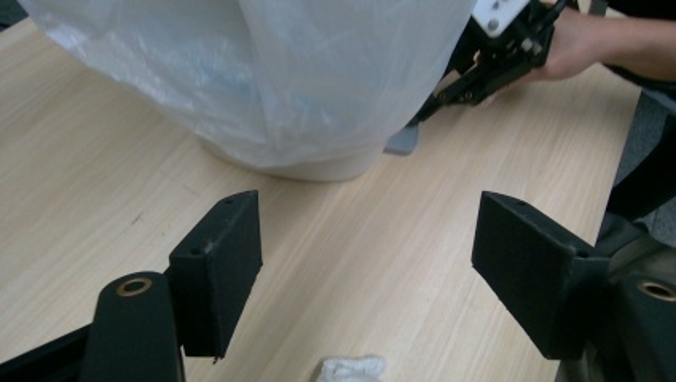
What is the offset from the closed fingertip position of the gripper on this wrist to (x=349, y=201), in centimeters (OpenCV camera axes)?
(0.1, 0.2, 19.7)

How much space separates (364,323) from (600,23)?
0.321 metres

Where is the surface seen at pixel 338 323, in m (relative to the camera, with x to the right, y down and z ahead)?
(0.001, 0.102, 0.265)

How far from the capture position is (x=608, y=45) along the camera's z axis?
0.961 feet

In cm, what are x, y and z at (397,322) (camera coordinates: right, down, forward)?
(4.7, 10.3, 27.0)

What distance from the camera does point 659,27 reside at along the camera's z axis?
0.295 metres

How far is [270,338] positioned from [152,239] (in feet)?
0.404

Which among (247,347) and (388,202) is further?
(388,202)

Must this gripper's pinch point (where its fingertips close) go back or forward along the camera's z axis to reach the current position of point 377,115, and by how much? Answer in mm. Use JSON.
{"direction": "forward", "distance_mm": 63}

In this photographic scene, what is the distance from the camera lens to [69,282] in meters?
0.257

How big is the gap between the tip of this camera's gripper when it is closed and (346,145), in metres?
0.087

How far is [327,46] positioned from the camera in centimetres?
13.5

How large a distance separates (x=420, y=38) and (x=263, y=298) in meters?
0.211

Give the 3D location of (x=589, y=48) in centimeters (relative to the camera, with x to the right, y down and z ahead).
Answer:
(21.3, -12.1, 29.1)

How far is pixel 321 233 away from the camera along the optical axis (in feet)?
0.969

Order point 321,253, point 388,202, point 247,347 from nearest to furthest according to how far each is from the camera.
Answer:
point 247,347
point 321,253
point 388,202

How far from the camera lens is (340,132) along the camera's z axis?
17.7cm

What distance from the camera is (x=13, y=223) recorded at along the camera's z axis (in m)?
0.271

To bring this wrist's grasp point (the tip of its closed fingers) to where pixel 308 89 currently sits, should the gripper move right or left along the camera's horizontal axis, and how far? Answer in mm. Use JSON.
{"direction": "left", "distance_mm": 22}

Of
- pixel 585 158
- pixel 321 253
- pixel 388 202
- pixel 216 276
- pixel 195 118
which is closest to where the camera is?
pixel 216 276

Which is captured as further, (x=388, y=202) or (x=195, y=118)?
(x=388, y=202)

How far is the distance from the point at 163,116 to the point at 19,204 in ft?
0.433

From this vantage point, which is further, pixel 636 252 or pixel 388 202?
pixel 636 252

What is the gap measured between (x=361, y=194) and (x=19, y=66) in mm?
355

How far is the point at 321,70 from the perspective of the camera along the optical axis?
0.142 meters

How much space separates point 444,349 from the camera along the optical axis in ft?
0.869
